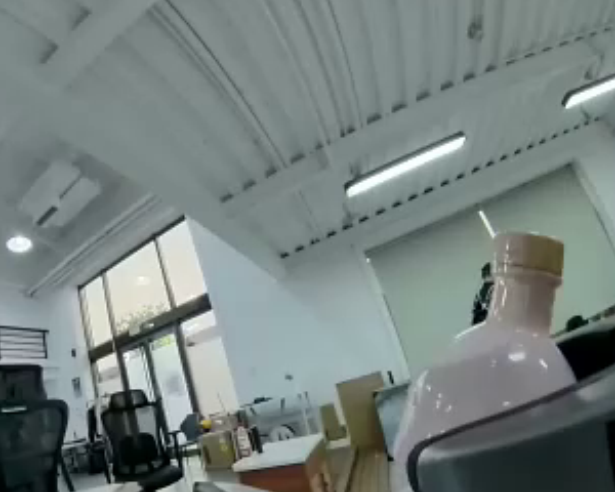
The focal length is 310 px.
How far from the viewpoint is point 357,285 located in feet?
14.41

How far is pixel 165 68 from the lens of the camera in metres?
1.61

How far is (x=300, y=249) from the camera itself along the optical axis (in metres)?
4.64

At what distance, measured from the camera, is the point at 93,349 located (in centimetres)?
492.5

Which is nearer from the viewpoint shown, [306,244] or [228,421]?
[228,421]

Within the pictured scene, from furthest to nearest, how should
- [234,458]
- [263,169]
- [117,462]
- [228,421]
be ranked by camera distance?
[228,421]
[234,458]
[263,169]
[117,462]

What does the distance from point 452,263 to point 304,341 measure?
88.35 inches

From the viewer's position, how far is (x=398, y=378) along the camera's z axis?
12.920 feet

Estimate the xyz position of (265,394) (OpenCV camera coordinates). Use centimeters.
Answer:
(-47.0, 202.1, 400.3)

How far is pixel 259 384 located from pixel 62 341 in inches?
173.15

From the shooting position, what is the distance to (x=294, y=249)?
453.8cm

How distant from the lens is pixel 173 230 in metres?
5.45

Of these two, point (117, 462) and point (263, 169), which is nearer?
point (117, 462)

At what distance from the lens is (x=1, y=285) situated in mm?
4218

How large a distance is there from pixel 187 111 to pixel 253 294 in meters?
3.01

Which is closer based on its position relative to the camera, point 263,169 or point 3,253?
point 263,169

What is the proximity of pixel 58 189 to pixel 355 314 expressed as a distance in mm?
5059

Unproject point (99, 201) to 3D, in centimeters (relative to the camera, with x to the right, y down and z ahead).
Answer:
(-373.4, -104.3, 504.4)

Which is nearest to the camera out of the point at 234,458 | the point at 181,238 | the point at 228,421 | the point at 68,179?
the point at 234,458

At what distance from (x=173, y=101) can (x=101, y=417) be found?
240.7 cm

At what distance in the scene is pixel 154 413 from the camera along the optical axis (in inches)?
80.94

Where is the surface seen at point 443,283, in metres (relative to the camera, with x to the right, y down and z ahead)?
(1.823, 0.434, 4.394)

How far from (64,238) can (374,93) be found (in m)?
5.87
